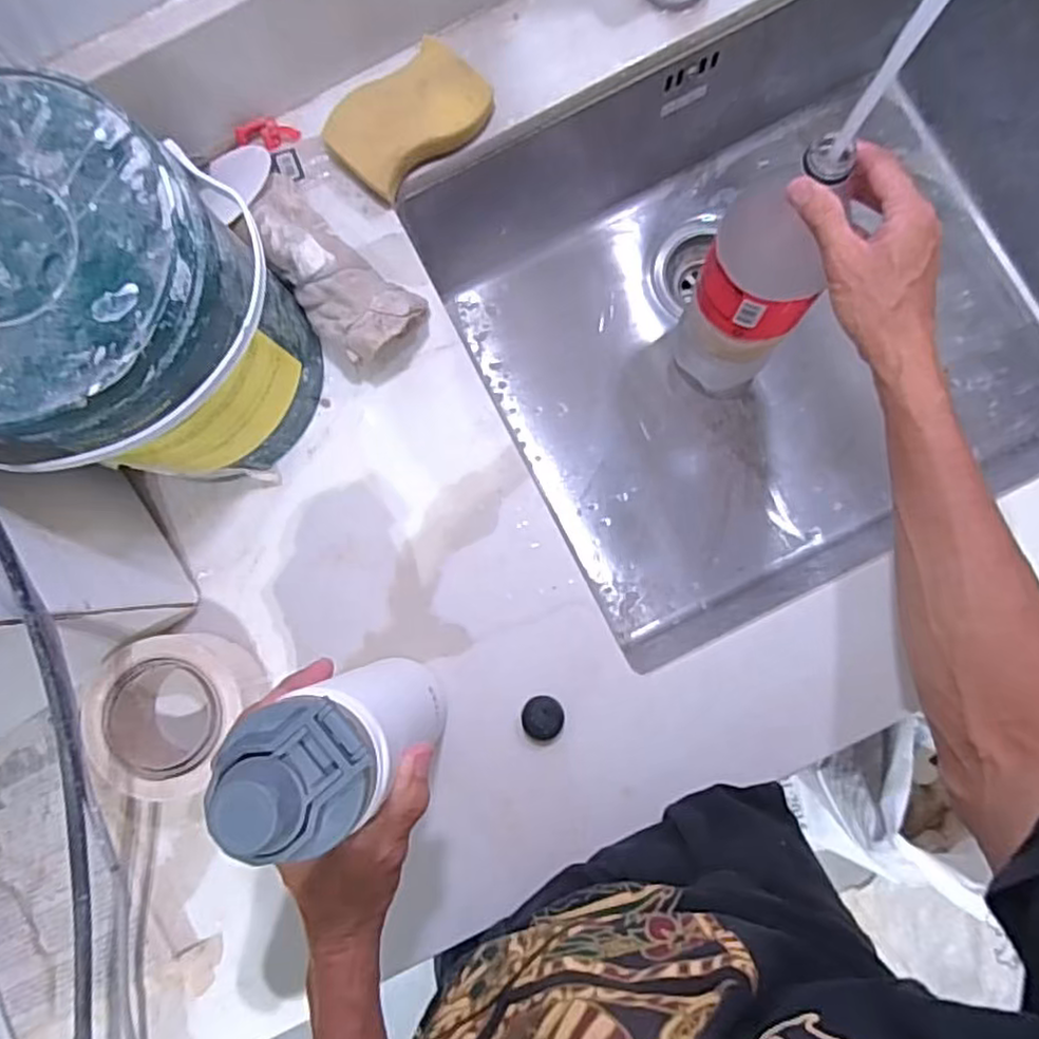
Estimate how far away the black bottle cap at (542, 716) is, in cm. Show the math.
Opposite edges: (542, 694), (542, 744)
True size: about 3.4 cm
Size in the image = 744 - 694 = 50 px
Focal length: about 720 px
Depth = focal length * true size / size in the image = 720 * 3.4 / 50 = 49.0 cm
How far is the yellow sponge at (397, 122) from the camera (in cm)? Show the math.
Opposite edges: (343, 168), (471, 65)
True size: about 12.2 cm
Size in the image = sqrt((471 - 343)^2 + (168 - 65)^2) = 164 px
Depth = focal length * true size / size in the image = 720 * 12.2 / 164 = 53.6 cm
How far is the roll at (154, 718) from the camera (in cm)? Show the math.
Opposite edges: (164, 634), (164, 803)
True size: about 11.6 cm
Size in the image = 803 - 634 = 169 px
Depth = focal length * true size / size in the image = 720 * 11.6 / 169 = 49.4 cm
